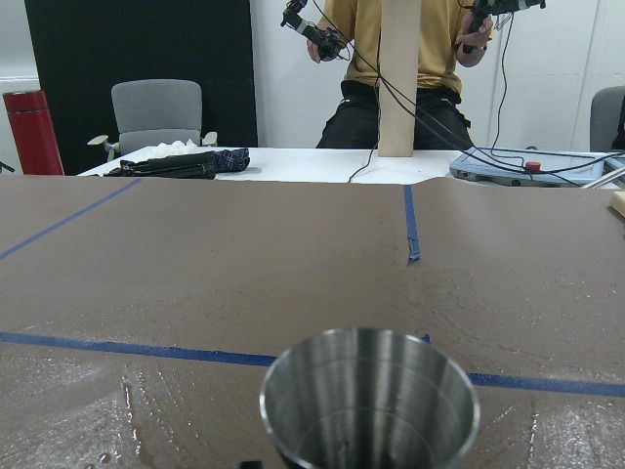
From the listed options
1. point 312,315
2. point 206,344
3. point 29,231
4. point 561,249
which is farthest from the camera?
point 29,231

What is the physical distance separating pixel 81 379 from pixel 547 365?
0.948ft

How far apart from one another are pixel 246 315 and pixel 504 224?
1.020 ft

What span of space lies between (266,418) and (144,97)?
2457 mm

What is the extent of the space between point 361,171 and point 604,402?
0.890m

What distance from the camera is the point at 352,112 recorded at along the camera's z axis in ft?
4.983

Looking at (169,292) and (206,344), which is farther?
(169,292)

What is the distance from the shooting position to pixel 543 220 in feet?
1.654

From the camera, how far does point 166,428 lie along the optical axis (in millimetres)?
243

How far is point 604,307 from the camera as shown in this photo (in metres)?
0.342

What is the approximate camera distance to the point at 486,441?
0.231 meters

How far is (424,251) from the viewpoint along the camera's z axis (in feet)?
1.443

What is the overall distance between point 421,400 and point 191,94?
7.813 ft

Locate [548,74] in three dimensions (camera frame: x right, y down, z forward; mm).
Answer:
(1179, -814, 2270)

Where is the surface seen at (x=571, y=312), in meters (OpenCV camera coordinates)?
(0.192, 0.056, 0.336)

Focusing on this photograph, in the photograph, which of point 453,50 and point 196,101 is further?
point 196,101

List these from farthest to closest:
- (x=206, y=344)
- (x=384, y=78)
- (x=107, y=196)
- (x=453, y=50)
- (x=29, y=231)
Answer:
1. (x=453, y=50)
2. (x=384, y=78)
3. (x=107, y=196)
4. (x=29, y=231)
5. (x=206, y=344)

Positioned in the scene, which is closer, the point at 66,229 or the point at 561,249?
the point at 561,249

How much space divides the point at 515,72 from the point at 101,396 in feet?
8.188

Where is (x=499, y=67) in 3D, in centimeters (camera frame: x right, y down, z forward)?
(93.9, -85.2, 228.4)

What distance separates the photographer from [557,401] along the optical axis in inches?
10.04

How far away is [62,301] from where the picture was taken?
1.208 feet

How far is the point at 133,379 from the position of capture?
10.99 inches
